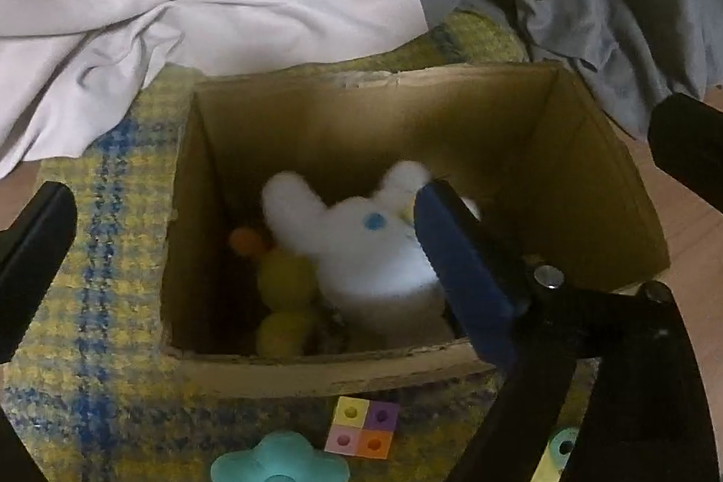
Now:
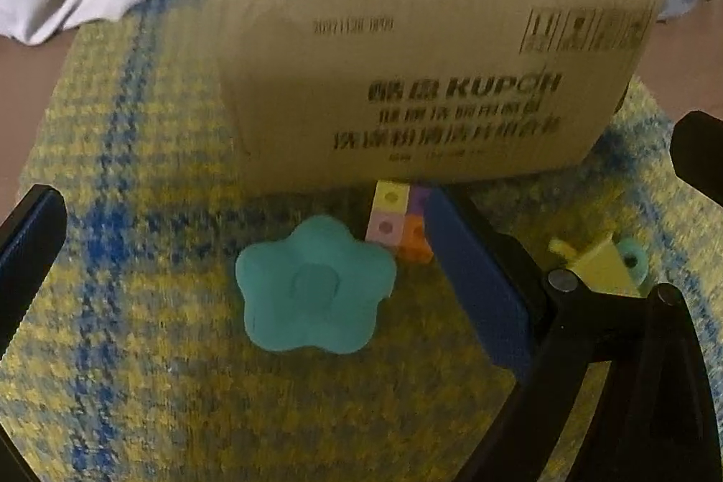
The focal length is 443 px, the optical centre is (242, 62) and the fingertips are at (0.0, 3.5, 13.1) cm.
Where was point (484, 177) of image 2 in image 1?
[444, 380]
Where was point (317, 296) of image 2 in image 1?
out of view
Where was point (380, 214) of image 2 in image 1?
[339, 428]
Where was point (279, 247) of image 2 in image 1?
[248, 456]
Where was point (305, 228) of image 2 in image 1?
[270, 441]
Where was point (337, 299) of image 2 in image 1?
out of view
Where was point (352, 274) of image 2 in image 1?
out of view
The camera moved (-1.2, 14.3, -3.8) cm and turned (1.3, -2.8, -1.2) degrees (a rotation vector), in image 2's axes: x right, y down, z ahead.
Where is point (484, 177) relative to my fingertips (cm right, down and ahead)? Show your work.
In image 1: (444, 380)
Lens distortion: too large to triangulate
Estimated depth ≈ 23.7 cm
Right of the camera ≈ 14.9 cm
Down from the camera ≈ 7.1 cm
Offset = (right, down, depth) - fingertips = (14.9, 7.1, 23.7) - (0.0, 3.5, 13.1) = (14.9, 3.6, 10.6) cm
Would closing now pinch that exact spot? no
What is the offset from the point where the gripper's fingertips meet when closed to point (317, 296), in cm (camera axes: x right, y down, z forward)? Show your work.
In image 1: out of view, so can't triangulate
Estimated depth ≈ 18.5 cm
Right of the camera ≈ 3.5 cm
Down from the camera ≈ 11.0 cm
Offset = (right, down, depth) - fingertips = (3.5, 11.0, 18.5) - (0.0, 3.5, 13.1) = (3.5, 7.5, 5.4) cm
Would closing now pinch that exact spot? no
